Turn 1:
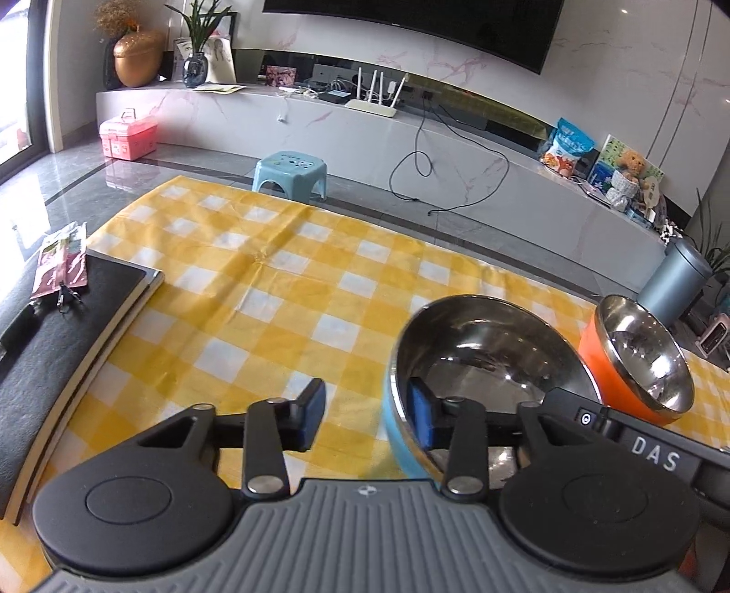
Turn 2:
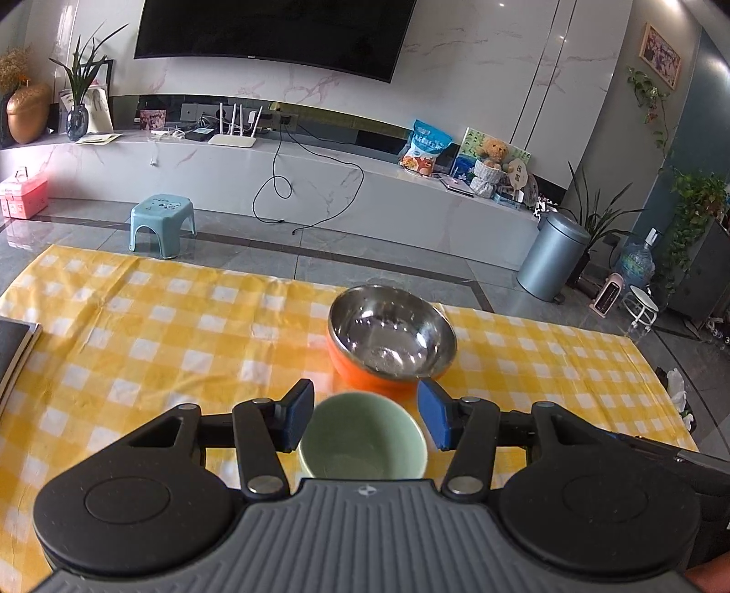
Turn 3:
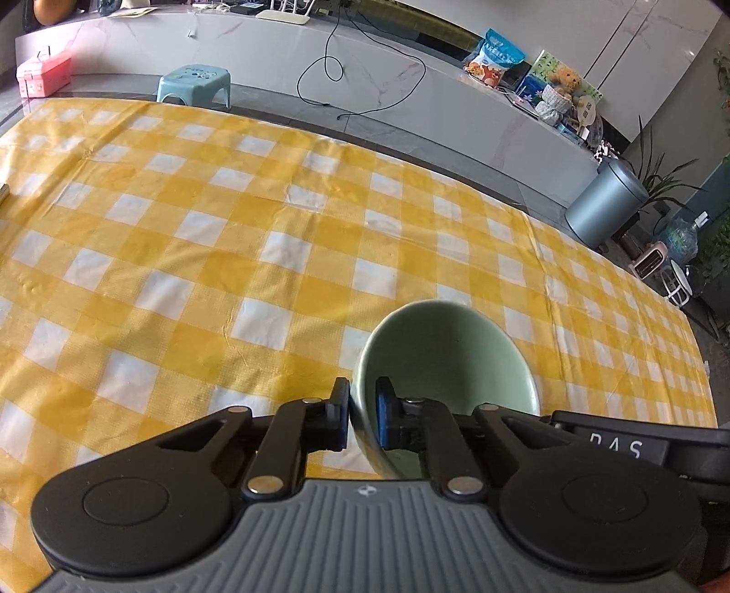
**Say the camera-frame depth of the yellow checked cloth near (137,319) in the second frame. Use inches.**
Measured from the camera, the yellow checked cloth near (137,319) in the second frame is 12.7 in away.

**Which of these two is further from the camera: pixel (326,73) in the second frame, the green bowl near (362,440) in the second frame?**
Ranking pixel (326,73) in the second frame and the green bowl near (362,440) in the second frame by depth, the farther comes out as pixel (326,73) in the second frame.

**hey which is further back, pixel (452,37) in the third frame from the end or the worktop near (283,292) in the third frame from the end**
Of pixel (452,37) in the third frame from the end and the worktop near (283,292) in the third frame from the end, the more distant from the viewpoint is pixel (452,37) in the third frame from the end.

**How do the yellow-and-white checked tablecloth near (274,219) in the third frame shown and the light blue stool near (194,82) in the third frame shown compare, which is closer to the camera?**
Measured from the camera, the closer of the yellow-and-white checked tablecloth near (274,219) in the third frame shown and the light blue stool near (194,82) in the third frame shown is the yellow-and-white checked tablecloth.

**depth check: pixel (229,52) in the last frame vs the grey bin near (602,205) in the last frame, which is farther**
Of pixel (229,52) in the last frame and the grey bin near (602,205) in the last frame, the one farther from the camera is the grey bin near (602,205) in the last frame.

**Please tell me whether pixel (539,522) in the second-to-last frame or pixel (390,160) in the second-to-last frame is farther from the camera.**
Checking pixel (539,522) in the second-to-last frame against pixel (390,160) in the second-to-last frame, the farther from the camera turns out to be pixel (390,160) in the second-to-last frame.

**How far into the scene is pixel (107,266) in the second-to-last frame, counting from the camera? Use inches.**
Seen from the camera, pixel (107,266) in the second-to-last frame lies at a depth of 14.6 in.

